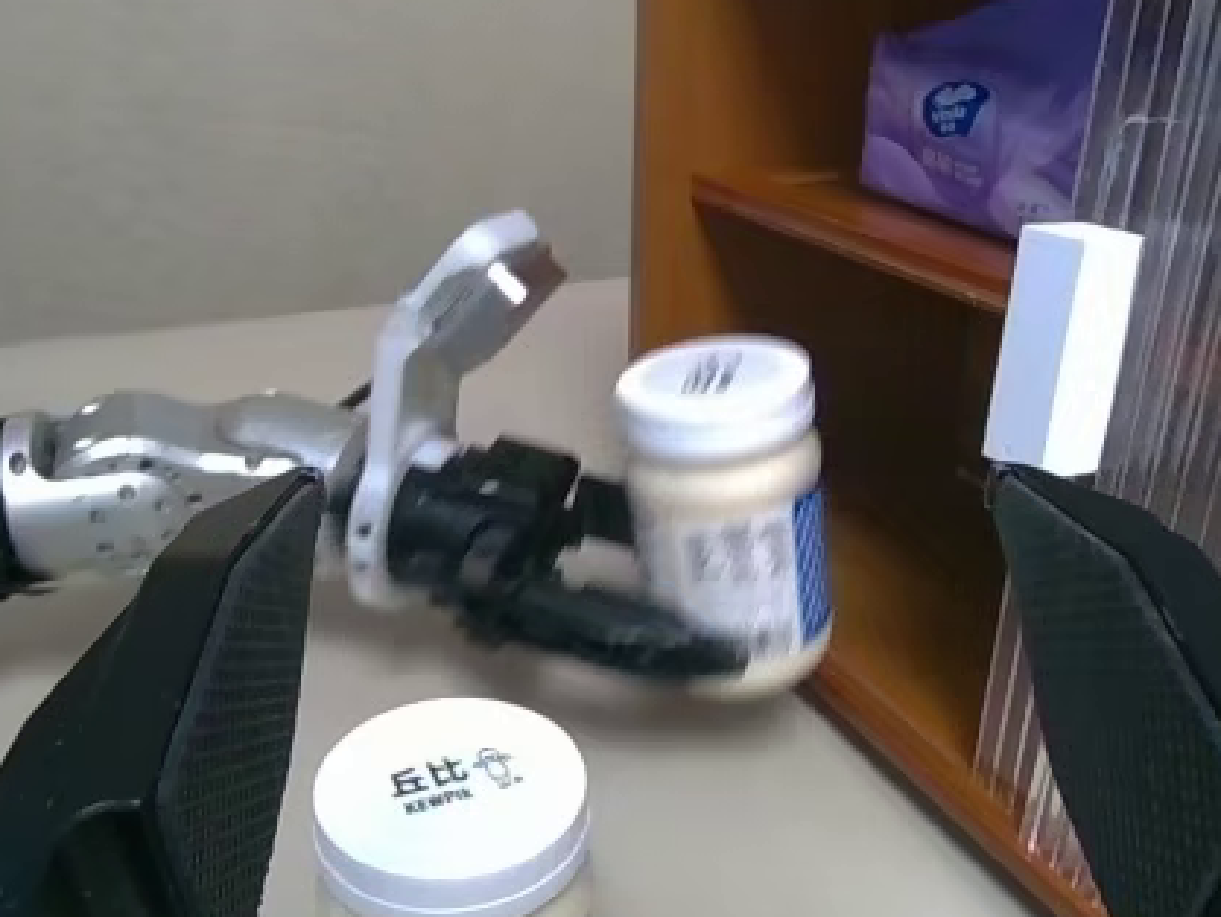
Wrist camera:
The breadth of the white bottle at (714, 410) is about 2.0 in.
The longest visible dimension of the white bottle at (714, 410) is 4.0 in.
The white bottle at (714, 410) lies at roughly 11.7 in from the camera.
